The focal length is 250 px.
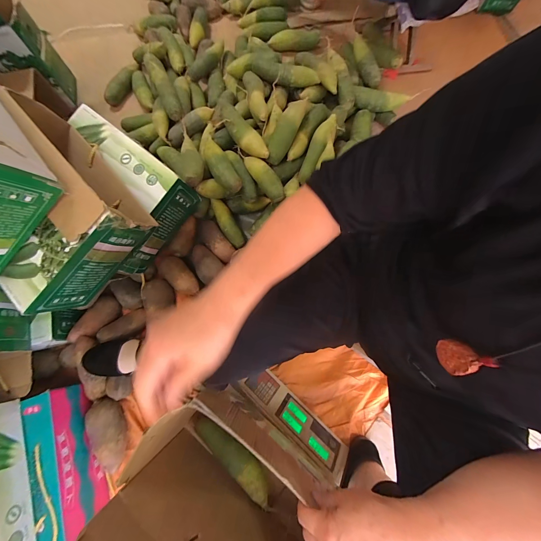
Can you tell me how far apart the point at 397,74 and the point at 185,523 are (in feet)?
4.67

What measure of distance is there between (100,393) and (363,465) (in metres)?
0.67

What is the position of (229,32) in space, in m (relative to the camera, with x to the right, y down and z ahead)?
(-0.168, -0.982, 1.042)

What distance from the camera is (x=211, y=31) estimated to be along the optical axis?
106.6 centimetres

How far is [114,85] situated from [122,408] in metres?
1.08

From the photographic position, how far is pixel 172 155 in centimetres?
75.9

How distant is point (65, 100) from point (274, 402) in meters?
1.24

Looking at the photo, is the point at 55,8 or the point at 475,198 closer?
the point at 475,198

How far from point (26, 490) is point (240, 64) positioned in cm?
121.9

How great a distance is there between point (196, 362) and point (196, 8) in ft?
4.46

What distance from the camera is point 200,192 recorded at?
2.319 feet

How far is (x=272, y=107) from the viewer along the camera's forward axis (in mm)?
747

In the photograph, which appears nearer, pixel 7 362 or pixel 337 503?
pixel 337 503

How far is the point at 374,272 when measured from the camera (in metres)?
0.36

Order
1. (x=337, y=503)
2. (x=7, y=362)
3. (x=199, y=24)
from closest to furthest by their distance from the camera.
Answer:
(x=337, y=503), (x=7, y=362), (x=199, y=24)

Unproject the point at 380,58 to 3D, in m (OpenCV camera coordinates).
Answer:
(0.426, -0.821, 0.978)

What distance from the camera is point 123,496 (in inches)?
12.57

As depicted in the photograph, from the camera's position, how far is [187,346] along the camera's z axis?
0.768 ft

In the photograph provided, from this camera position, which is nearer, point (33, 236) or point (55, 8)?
point (33, 236)

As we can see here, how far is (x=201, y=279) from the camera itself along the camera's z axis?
74.2cm

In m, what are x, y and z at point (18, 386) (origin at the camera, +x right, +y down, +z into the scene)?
(-0.580, 0.267, 0.581)

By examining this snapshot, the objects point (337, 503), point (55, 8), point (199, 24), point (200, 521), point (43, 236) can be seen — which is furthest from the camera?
point (55, 8)

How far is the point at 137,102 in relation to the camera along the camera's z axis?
952mm
